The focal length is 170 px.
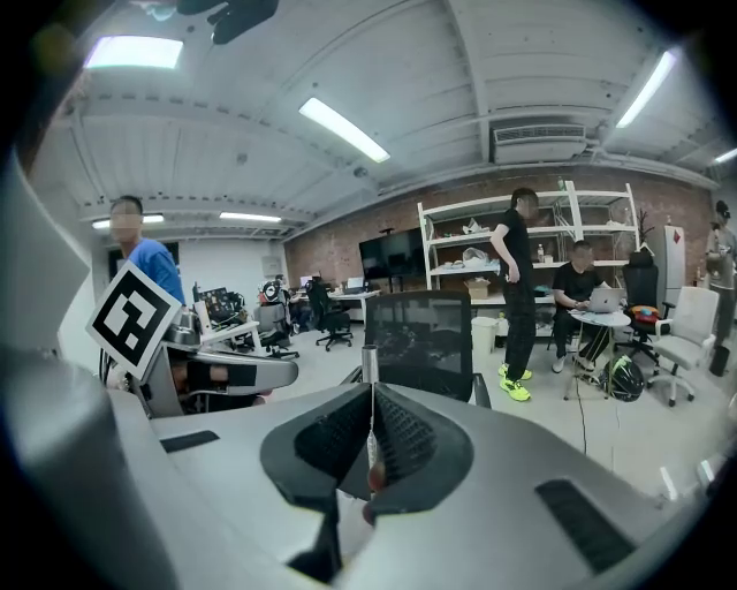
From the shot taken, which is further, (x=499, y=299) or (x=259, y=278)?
(x=259, y=278)

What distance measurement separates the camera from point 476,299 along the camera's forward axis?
7.117 ft

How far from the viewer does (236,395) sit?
13.2cm

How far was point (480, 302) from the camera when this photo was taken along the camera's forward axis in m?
2.109

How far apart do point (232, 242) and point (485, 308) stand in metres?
6.191

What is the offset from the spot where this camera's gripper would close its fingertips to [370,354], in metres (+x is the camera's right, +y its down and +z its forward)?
(0.002, 0.046, 0.202)

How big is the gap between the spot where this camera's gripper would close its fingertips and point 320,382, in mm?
2099

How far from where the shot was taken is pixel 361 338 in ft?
10.311

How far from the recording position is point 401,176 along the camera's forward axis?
9.971 feet

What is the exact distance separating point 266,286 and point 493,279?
345.7cm

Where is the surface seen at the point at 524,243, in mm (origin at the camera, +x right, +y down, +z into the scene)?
(1197, -442, 1084)

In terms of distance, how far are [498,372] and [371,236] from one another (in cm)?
323.3

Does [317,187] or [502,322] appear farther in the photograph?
[317,187]

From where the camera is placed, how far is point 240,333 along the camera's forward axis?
4.973 feet

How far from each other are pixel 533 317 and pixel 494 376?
0.750 m

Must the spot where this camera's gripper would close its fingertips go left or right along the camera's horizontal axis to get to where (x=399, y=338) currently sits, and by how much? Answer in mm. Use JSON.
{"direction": "right", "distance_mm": 128}

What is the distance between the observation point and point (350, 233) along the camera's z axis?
3857mm

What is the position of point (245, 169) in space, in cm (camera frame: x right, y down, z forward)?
(-192.7, -197.1, 193.3)

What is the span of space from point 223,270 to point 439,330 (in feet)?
17.991

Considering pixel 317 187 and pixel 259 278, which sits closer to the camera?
pixel 317 187

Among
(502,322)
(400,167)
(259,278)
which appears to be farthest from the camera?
(259,278)

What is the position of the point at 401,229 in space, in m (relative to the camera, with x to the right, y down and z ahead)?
(0.556, -1.356, 3.227)

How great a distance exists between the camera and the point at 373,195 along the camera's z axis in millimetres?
3346

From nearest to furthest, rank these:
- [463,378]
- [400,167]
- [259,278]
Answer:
[463,378] < [400,167] < [259,278]

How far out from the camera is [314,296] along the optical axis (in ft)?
9.160

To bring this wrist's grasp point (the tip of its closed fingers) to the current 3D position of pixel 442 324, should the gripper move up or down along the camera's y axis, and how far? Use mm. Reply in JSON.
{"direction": "down", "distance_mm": 54}

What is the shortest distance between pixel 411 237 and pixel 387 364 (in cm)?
240.3
